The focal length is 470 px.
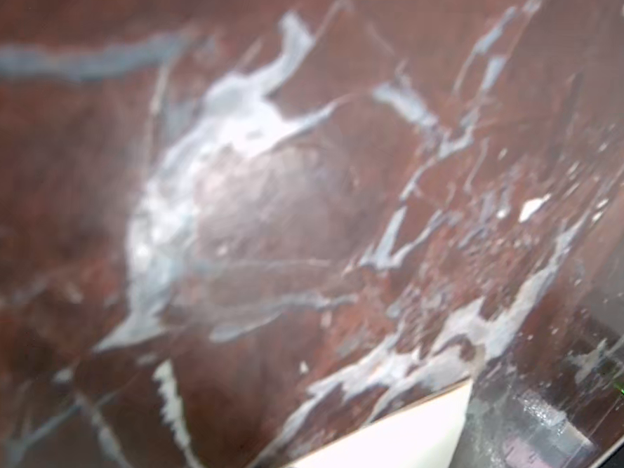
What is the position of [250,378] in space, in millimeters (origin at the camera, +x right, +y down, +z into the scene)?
(-10, 22, 77)

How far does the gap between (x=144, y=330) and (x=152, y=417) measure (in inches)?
0.67

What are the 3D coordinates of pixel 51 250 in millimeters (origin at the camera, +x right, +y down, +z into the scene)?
(-27, 2, 47)

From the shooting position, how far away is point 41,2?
0.121 feet

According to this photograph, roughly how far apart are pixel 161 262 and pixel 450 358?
3.32 inches

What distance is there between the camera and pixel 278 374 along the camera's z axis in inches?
3.19

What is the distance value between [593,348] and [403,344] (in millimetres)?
121

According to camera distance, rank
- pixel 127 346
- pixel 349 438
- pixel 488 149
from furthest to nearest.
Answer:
pixel 349 438 → pixel 488 149 → pixel 127 346

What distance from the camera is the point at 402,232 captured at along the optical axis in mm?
81

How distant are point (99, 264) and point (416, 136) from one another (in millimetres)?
47

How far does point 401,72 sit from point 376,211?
0.02 m

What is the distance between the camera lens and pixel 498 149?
0.08 metres

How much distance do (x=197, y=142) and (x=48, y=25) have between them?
0.058 ft

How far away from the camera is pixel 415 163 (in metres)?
0.07

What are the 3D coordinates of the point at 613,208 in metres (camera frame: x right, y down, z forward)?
(0.077, -0.006, 0.127)

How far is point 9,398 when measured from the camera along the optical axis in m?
0.05

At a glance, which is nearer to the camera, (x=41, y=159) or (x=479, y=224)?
(x=41, y=159)

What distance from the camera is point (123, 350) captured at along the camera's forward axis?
0.06m

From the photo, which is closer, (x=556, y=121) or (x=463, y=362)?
(x=556, y=121)

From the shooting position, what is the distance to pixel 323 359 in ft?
0.29

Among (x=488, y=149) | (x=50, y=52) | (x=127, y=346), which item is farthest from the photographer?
(x=488, y=149)

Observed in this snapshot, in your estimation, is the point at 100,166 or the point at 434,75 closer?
the point at 100,166

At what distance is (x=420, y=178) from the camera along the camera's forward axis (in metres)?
0.08
